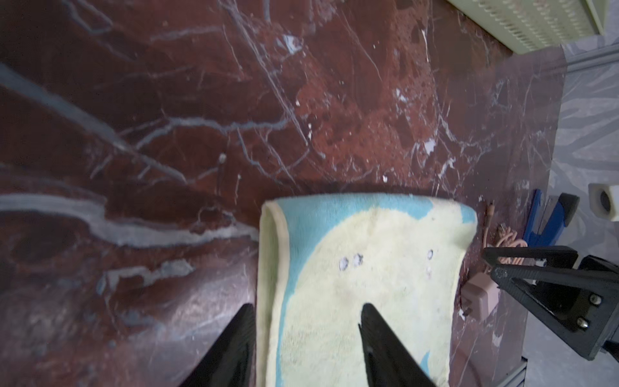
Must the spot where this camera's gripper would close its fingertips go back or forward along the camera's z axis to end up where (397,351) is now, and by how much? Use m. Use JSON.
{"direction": "back", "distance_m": 0.028}

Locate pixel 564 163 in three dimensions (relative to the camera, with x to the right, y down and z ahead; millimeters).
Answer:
(664, -71, 561)

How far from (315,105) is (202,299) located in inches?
5.10

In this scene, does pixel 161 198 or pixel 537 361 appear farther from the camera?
pixel 537 361

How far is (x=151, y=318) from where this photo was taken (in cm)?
10.6

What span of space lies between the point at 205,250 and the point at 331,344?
11.3 cm

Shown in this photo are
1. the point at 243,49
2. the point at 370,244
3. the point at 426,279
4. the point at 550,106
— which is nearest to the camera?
the point at 243,49

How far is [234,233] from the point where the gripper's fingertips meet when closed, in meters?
0.06

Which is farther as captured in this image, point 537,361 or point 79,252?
point 537,361

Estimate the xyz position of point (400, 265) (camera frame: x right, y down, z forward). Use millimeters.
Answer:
(88, 65, 206)

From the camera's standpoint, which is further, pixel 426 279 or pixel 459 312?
pixel 459 312

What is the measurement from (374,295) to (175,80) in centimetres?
19.9

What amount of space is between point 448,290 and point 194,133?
30.7 cm

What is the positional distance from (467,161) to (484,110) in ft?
0.25

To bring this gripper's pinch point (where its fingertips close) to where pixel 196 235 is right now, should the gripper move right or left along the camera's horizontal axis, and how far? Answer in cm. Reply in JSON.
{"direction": "left", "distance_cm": 5.8}

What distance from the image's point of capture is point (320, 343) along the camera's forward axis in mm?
154

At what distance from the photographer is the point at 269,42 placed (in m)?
0.13

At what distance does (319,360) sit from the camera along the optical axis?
0.15 meters

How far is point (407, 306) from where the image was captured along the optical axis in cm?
21.7

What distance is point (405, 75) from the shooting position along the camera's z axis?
0.20 meters

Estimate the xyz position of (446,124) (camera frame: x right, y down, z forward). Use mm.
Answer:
(157, -72, 245)

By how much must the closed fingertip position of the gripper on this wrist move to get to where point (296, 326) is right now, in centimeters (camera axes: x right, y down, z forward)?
(-0.7, 3.1, 4.8)

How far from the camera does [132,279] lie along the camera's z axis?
0.331ft

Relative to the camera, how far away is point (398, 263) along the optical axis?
204mm

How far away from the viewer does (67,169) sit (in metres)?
0.09

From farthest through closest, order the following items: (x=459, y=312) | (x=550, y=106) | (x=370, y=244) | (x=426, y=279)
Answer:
(x=550, y=106) → (x=459, y=312) → (x=426, y=279) → (x=370, y=244)

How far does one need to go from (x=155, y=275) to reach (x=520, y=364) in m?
0.81
